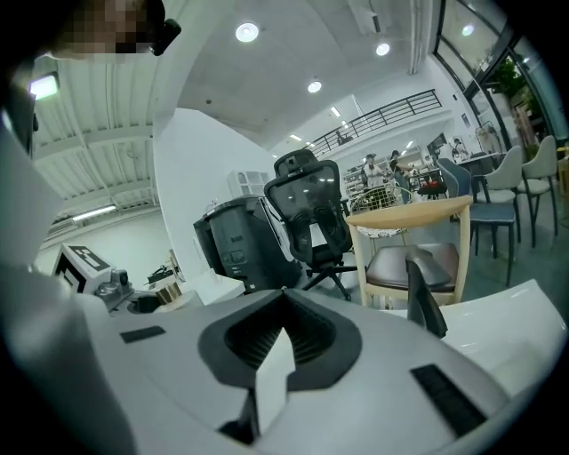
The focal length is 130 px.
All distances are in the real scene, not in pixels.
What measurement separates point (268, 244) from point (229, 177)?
191.3cm

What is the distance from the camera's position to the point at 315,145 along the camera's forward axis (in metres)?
5.267

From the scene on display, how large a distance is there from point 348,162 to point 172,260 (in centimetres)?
612.2

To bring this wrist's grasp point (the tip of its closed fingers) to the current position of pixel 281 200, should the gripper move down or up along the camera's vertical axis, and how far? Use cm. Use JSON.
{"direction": "up", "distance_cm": 22.1}

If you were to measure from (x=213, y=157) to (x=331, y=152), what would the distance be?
435.2 centimetres

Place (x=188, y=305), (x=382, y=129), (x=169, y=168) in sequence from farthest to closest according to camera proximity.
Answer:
(x=382, y=129), (x=169, y=168), (x=188, y=305)

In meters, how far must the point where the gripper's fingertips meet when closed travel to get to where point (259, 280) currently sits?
1.111

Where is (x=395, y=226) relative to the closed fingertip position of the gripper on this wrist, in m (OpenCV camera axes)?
(0.283, -0.048, 0.173)

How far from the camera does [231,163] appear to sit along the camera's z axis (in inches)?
103.22

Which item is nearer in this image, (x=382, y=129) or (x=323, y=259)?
(x=323, y=259)

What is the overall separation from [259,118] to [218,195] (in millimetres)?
5107

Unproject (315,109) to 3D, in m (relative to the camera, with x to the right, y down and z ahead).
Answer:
(1.293, -4.831, 4.569)

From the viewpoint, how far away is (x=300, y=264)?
1.579m

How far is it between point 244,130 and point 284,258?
6.227 metres

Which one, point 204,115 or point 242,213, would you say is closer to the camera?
point 242,213

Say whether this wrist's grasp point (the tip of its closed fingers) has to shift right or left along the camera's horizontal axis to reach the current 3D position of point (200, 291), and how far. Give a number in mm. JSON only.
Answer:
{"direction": "left", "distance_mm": 517}

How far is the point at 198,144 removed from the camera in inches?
83.24

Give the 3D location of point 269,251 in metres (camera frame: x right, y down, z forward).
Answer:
(-0.133, 0.252, 1.199)

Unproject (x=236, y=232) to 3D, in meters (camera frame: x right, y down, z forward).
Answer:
(-0.403, 0.069, 1.098)

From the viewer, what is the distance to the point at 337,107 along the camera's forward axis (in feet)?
14.199

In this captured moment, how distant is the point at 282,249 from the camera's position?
1.356 m

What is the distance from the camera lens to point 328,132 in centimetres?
486.9

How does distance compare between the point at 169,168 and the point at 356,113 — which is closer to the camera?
the point at 169,168

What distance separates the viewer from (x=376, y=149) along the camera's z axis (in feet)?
13.184

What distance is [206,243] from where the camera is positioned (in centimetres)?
143.6

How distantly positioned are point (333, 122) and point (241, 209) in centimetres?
605.8

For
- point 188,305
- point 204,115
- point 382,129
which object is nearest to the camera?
point 188,305
